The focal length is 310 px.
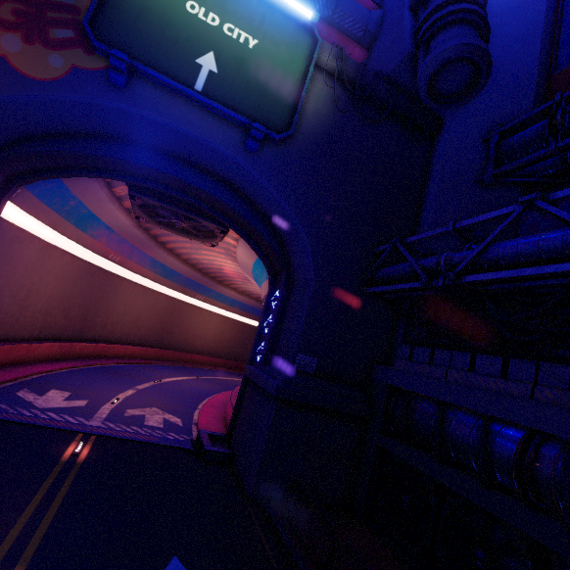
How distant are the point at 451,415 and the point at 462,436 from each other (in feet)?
2.62

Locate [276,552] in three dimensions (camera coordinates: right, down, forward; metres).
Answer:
(-0.23, 7.43, 8.71)

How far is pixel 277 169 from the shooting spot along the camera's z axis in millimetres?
12960

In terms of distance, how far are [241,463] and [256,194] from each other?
37.3 ft

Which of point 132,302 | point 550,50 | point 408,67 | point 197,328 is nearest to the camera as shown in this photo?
point 408,67

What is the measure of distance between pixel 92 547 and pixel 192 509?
3089mm

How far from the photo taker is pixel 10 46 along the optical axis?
32.5 feet

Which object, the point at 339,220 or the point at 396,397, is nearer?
the point at 396,397

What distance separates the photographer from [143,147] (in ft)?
44.4

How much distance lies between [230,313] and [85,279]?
2595 centimetres

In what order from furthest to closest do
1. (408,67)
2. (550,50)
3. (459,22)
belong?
(550,50) > (408,67) > (459,22)

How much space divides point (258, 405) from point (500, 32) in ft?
72.2

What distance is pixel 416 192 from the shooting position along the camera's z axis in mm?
15643

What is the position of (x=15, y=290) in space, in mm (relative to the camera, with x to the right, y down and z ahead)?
(-15405, 311, 17746)

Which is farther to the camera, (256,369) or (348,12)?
(348,12)

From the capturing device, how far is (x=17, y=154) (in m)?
11.9

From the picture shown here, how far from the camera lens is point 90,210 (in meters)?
19.7

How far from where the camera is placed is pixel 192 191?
1561cm

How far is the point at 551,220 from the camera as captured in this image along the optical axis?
40.3ft

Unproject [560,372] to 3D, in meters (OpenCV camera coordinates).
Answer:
(6.67, 2.12, 7.65)

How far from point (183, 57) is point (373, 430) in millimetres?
15765

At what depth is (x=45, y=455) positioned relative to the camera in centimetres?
1019

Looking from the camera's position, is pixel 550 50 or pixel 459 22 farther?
pixel 550 50
